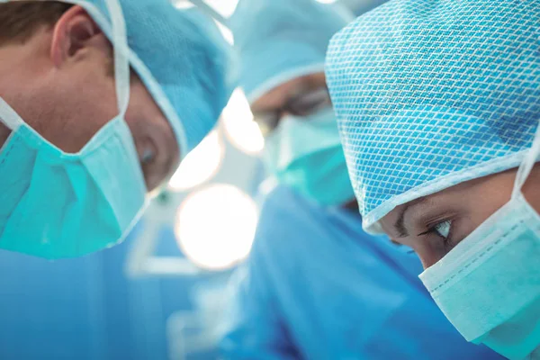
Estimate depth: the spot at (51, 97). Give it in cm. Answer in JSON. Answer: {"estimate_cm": 55.4}
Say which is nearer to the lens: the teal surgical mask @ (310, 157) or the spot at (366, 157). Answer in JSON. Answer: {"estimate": "spot at (366, 157)"}
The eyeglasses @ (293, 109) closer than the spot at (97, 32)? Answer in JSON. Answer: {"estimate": false}
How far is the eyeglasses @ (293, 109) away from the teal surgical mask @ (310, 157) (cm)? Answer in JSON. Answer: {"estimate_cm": 9.9}
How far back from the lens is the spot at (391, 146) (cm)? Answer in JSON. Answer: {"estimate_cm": 49.3}
